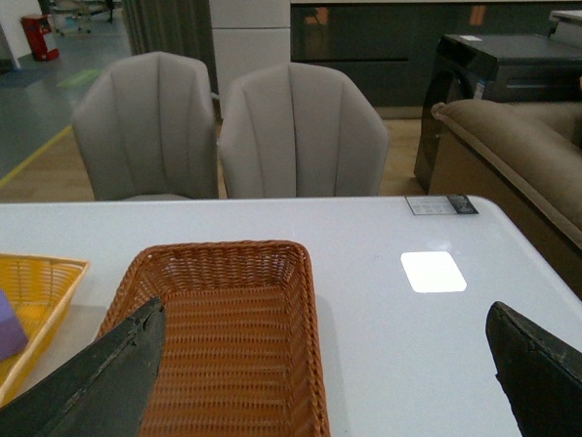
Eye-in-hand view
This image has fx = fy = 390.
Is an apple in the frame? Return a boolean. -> false
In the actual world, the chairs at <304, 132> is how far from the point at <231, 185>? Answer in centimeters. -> approx. 24.7 centimetres
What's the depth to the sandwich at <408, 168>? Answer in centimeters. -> I don't see the sandwich anywhere in the frame.
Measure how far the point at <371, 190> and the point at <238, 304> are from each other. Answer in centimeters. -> approx. 65.6 centimetres
